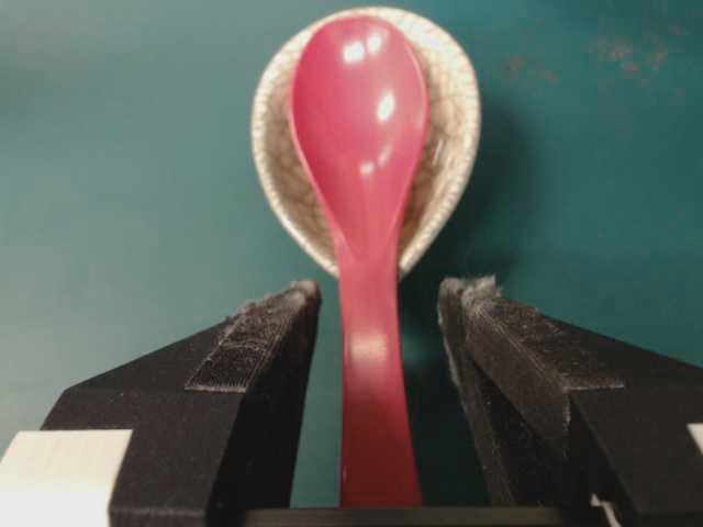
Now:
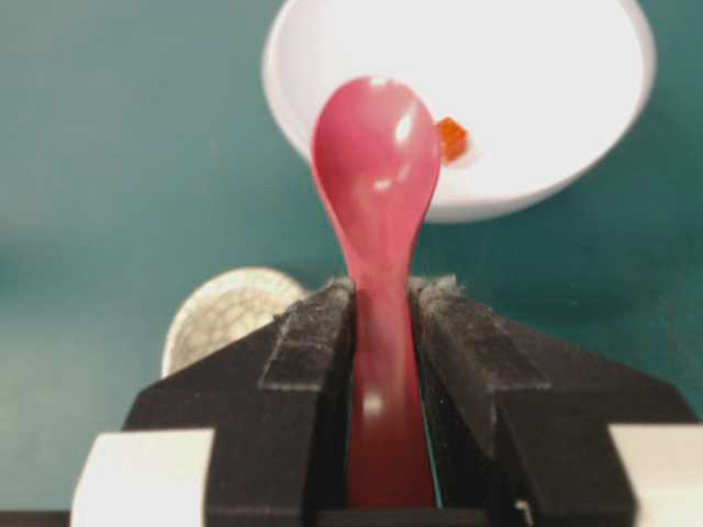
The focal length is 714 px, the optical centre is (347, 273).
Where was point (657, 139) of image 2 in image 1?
out of view
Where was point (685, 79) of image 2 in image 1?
out of view
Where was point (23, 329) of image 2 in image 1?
[62, 147]
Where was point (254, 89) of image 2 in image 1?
out of view
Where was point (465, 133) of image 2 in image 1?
out of view
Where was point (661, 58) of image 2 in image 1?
out of view
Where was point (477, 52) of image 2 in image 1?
out of view
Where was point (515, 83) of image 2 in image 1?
out of view
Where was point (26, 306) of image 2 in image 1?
[64, 121]
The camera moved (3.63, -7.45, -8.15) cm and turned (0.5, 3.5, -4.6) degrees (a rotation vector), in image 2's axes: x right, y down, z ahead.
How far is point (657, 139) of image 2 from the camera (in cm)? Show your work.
Match in image 1: out of view, so can't triangulate
Depth by eye ≈ 35.0 cm
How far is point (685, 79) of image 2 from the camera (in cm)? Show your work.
Match in image 1: out of view, so can't triangulate
Depth by eye ≈ 36.8 cm
